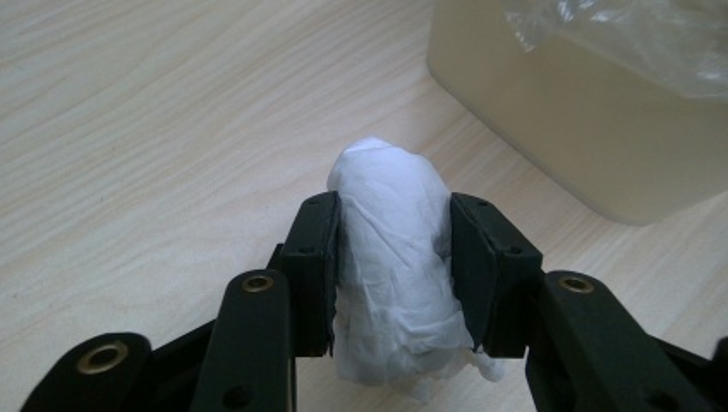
**What's the distance from my viewpoint to the spot at <357, 157>?**
approximately 11.2 cm

**From the spot at <36, 81>, how far is the spot at <524, 297>?**
approximately 24.8 cm

**Between the spot at <36, 81> and the spot at <677, 237>, what's closest to the camera?**
the spot at <677, 237>

**If I drew a straight line from the spot at <648, 67> to the spot at <677, 237>, how long would it be?**
approximately 10.1 cm

**Tell me whether the spot at <648, 67> is closer to the camera than the spot at <383, 57>. Reply YES or NO.**
YES

**Is the spot at <524, 297> at less than 4 cm from the camera? Reply YES or NO.**
NO

**The spot at <55, 117> is how far from the camera?**
approximately 18.2 cm

